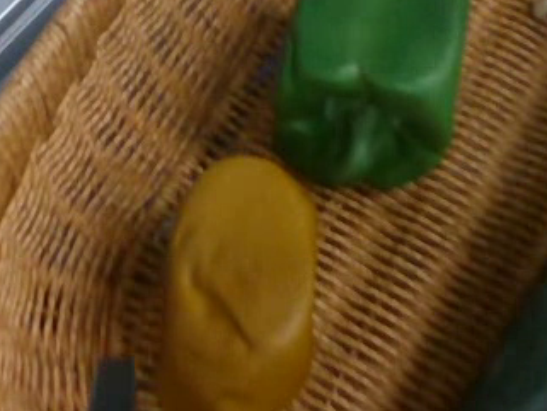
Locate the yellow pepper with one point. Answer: 236,292
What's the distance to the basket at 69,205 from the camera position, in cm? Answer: Around 36.4 cm
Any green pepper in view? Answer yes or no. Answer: Yes
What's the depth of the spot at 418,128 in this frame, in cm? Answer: Around 35.5 cm
